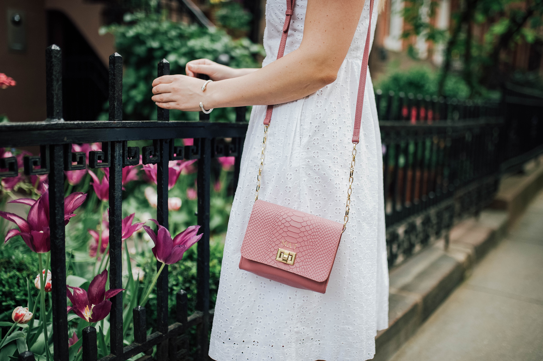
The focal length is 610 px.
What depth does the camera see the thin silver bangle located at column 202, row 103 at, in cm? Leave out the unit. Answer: 120.8
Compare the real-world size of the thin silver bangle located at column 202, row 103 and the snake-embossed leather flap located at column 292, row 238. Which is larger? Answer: snake-embossed leather flap
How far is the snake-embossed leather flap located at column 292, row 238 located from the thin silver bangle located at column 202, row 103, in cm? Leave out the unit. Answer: 32.1
